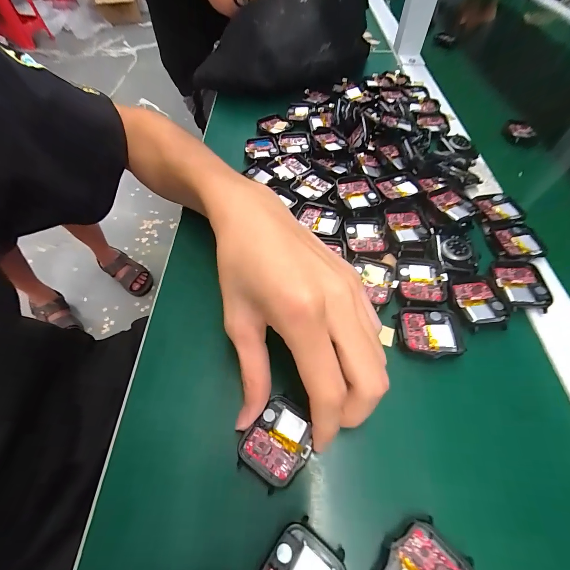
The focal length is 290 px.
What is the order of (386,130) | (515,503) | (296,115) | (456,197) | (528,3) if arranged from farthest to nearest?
(528,3), (296,115), (386,130), (456,197), (515,503)

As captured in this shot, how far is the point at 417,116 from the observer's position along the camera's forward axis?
379 millimetres

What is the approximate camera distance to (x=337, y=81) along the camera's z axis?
1.397 feet

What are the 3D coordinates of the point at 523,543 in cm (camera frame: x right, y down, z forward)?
(13.6, 14.7, 16.5)

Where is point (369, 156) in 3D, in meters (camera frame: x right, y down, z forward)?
(0.091, -0.138, 0.312)

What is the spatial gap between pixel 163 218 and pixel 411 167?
4.171 feet

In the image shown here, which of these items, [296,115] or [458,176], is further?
[296,115]

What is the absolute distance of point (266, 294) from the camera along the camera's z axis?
152 mm

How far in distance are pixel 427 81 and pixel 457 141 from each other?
16.1 cm

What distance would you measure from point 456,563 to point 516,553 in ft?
0.165

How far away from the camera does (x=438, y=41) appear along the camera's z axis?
0.549 metres

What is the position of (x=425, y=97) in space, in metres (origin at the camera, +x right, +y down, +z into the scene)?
(0.196, -0.261, 0.404)

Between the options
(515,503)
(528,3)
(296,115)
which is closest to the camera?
(515,503)

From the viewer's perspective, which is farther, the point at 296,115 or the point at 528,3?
the point at 528,3

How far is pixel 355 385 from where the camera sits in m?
0.151

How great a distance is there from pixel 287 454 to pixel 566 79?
1.009 metres

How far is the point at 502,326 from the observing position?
217mm

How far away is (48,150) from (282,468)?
0.301 metres

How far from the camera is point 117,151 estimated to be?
1.008 ft

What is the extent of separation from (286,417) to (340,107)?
35.2 centimetres

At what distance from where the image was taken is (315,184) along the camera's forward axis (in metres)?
0.308

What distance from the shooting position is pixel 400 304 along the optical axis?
0.740 feet

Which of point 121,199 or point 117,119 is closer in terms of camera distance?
point 117,119
